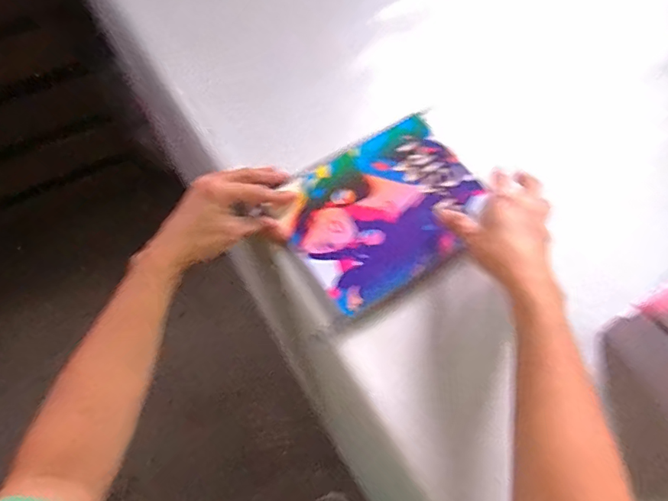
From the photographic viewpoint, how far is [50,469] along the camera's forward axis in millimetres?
341

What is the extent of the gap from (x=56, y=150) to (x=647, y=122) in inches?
49.21

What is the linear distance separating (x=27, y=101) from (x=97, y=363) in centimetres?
101.5

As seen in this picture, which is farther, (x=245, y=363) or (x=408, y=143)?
(x=245, y=363)

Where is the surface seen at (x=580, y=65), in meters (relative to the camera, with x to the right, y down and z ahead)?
(0.307, -0.231, 0.617)

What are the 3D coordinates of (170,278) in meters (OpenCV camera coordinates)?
(-0.141, 0.024, 0.428)

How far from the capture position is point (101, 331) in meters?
0.40

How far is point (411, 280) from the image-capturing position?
459mm

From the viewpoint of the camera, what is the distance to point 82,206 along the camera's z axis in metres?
1.33

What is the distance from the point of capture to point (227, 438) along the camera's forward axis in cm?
119.2

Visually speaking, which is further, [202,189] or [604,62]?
[604,62]

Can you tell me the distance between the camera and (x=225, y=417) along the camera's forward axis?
120.1cm

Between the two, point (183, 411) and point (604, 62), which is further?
point (183, 411)

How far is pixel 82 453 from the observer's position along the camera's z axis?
1.156 ft

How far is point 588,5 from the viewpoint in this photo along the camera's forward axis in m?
0.64

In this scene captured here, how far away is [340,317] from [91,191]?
1.12 metres

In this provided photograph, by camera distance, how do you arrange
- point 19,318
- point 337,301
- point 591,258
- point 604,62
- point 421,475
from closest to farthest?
point 421,475, point 337,301, point 591,258, point 604,62, point 19,318

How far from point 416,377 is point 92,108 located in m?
1.11

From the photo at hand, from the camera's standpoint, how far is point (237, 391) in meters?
1.21

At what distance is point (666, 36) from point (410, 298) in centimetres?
48.7

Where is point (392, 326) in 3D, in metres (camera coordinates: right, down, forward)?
(0.053, 0.069, 0.447)

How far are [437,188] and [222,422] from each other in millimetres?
927

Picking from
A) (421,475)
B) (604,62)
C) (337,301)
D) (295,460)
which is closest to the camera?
(421,475)
